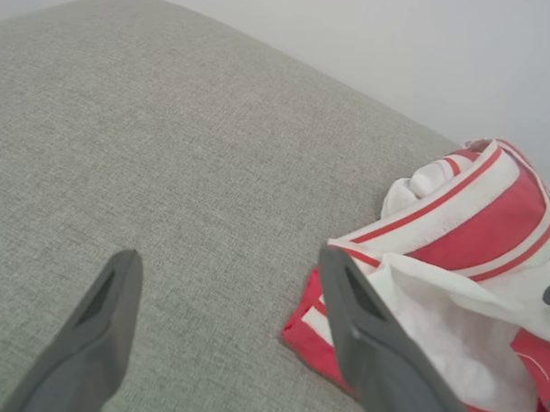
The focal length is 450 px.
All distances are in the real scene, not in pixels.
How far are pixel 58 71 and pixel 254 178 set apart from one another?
152 mm

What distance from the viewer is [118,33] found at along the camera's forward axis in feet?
1.167

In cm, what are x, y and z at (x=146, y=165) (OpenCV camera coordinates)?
(-7.1, -2.2, 24.1)

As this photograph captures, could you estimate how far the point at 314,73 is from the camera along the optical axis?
440 mm

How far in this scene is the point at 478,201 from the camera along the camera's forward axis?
0.760 ft

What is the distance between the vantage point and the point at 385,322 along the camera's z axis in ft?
0.268

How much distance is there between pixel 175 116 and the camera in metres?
0.284

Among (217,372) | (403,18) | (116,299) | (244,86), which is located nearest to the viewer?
(116,299)

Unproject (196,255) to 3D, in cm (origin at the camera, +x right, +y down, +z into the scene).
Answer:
(-3.7, 2.4, 21.1)

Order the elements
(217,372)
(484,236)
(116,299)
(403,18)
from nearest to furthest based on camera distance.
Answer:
(116,299)
(217,372)
(484,236)
(403,18)

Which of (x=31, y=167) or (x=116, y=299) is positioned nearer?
(x=116, y=299)

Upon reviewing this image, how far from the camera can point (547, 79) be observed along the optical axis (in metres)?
0.553

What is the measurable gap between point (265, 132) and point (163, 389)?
0.184 meters

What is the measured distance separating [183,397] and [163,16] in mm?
365

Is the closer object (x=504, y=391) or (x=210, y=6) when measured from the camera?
(x=504, y=391)

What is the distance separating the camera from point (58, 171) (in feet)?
0.712

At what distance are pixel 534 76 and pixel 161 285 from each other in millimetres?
547

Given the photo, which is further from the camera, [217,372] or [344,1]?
[344,1]

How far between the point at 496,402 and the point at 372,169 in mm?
170

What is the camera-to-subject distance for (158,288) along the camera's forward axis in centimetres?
19.3

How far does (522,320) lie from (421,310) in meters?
0.037

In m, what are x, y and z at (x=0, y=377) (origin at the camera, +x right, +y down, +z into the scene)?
(-0.097, 0.061, 0.151)

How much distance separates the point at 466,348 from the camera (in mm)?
192
